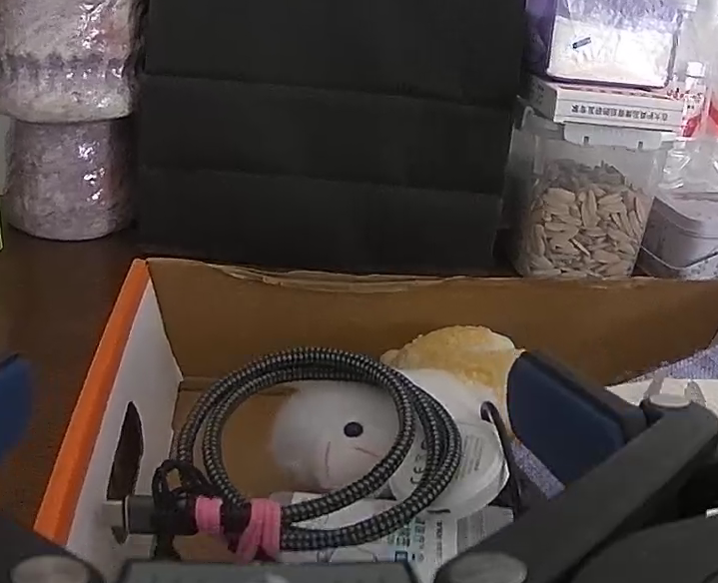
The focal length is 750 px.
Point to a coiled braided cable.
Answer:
[326, 457]

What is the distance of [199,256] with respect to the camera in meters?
0.532

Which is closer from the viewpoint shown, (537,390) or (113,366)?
(537,390)

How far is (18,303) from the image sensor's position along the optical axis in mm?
432

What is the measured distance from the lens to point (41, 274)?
0.471 meters

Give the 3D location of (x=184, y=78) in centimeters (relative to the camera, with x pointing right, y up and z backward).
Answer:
(-11.7, 14.3, -48.0)

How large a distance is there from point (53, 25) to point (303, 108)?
17.9cm

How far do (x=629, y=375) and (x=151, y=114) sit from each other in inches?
13.86

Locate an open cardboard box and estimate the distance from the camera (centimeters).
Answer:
(115, 385), 25.5 centimeters

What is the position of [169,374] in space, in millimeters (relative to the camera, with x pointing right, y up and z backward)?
(-90, -42, -352)

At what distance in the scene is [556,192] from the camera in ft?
1.698

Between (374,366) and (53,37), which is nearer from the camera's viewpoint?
(374,366)

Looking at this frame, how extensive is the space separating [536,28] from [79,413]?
385mm

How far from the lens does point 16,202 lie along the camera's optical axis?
20.34 inches

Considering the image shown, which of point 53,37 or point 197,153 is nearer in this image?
point 53,37

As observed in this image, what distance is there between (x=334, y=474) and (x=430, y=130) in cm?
30.5

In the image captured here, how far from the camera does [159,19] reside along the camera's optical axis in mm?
462

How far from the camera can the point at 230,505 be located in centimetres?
21.3

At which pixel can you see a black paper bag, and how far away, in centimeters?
[335, 27], 47.1 centimeters

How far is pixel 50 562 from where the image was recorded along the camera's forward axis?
6.3cm
